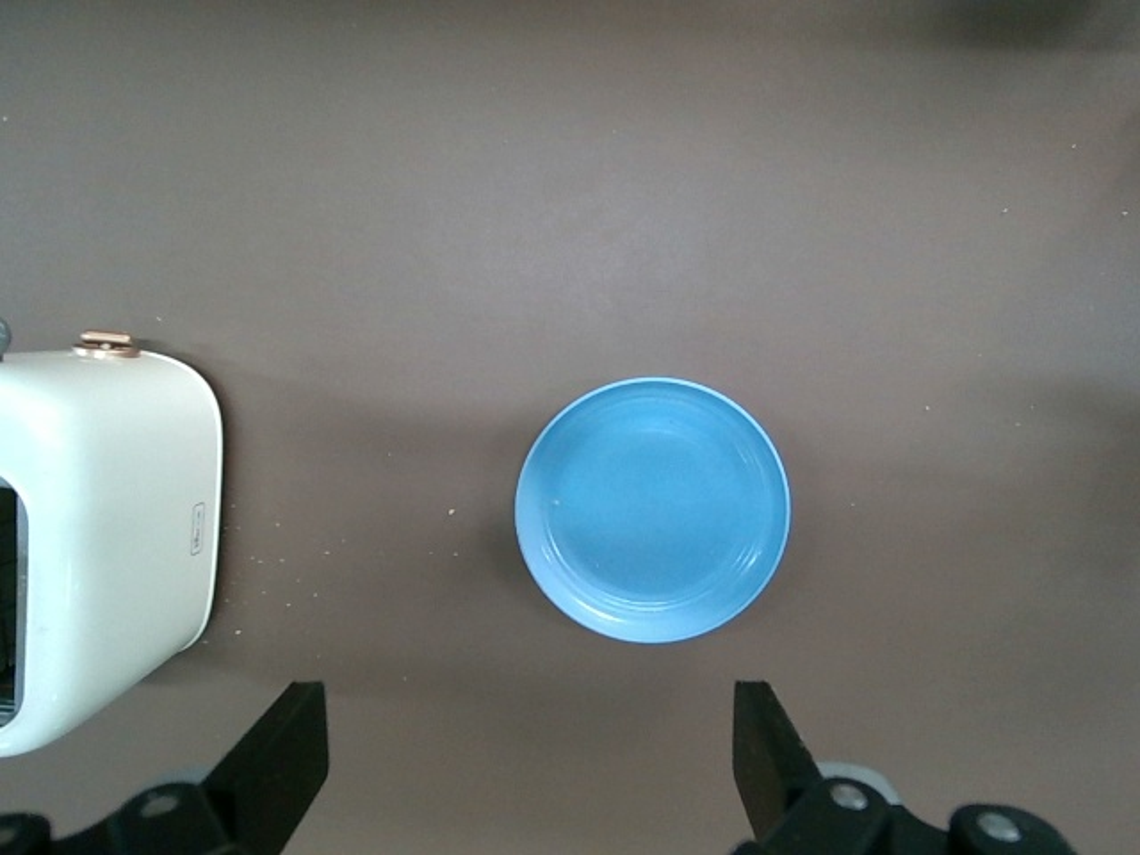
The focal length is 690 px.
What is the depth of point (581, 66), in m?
0.478
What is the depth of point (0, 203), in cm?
49.5
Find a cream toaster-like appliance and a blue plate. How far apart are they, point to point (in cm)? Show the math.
Cream toaster-like appliance: pixel (109, 423), depth ≈ 39.0 cm
Blue plate: pixel (654, 503), depth ≈ 51.9 cm
Difference across the image ≈ 33.0 cm
Depth difference = 51.9 − 39.0 = 12.9 cm
Total distance = √(difference across the image² + depth difference²) = √(33.0² + 12.9²) = 35.4 cm
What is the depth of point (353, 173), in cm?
49.0
